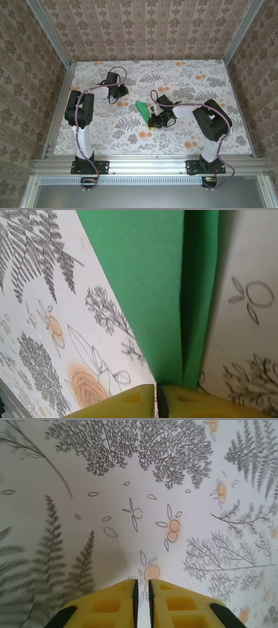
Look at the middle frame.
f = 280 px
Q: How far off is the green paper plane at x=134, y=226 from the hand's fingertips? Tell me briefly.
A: Measured from the fingertips, the green paper plane at x=134, y=226 is 5.7cm away.
